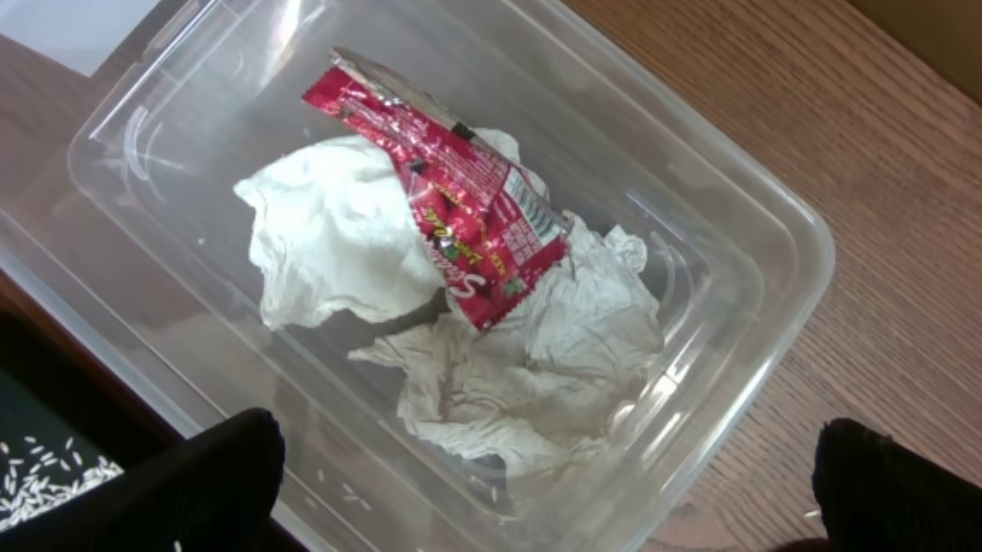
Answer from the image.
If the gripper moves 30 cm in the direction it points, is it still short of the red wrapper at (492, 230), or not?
no

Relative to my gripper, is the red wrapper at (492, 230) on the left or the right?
Left!

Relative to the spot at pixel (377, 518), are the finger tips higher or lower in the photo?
Higher

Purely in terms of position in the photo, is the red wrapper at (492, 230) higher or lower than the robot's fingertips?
Higher

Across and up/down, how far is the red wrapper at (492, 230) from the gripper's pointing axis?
Left by 2.5 cm, down by 3.2 cm

